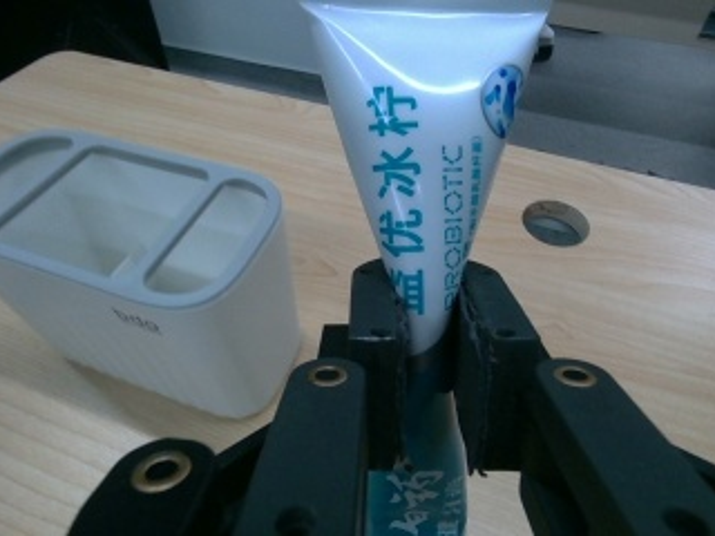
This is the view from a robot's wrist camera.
The camera sees the spot at [278, 108] at a depth of 462 mm.
The depth at the spot at [182, 378] is 239 mm.
Of the white toothpaste tube @ [425, 144] and the spot at [459, 461], the one in front from the camera's view is the white toothpaste tube @ [425, 144].
Measured from the camera, the spot at [3, 30] is 1345 mm away.
